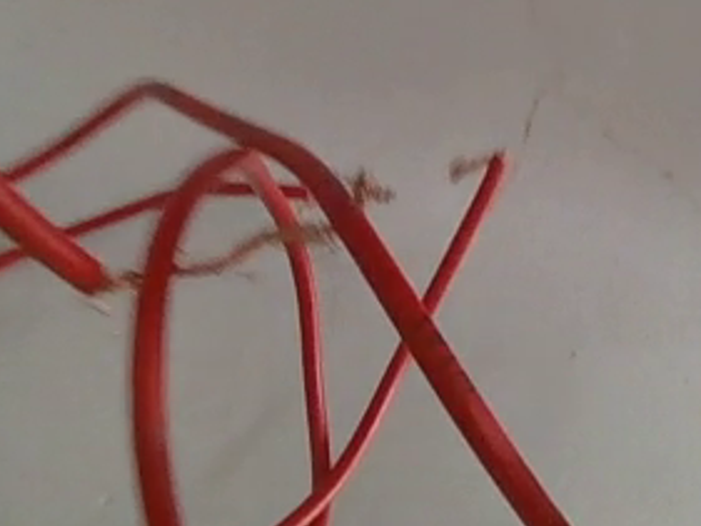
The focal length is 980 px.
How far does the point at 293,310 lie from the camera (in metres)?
0.21

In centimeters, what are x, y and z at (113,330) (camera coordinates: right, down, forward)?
(-4.8, 1.3, 20.7)

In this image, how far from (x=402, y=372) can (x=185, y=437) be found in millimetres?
45

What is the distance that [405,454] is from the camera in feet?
0.65

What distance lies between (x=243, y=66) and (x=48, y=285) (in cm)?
6.6

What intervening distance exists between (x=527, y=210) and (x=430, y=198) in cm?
2.2

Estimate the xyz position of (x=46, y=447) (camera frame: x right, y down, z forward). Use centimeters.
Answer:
(-5.8, 3.5, 19.8)

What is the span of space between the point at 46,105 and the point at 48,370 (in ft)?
0.20

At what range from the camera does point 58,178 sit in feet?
0.72

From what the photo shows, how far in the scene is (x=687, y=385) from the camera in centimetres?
20.6

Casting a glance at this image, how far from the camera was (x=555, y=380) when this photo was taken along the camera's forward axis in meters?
0.21

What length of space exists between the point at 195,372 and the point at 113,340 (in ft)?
0.06

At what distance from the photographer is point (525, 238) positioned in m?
0.22

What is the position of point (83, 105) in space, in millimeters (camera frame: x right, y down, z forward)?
(-60, -36, 225)

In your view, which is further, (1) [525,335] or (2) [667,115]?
(2) [667,115]

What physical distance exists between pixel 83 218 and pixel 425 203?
7.4 centimetres

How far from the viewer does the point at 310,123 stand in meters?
0.23

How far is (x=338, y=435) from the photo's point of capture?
7.89 inches

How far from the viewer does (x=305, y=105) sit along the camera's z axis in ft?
0.75

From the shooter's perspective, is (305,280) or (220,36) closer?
(305,280)
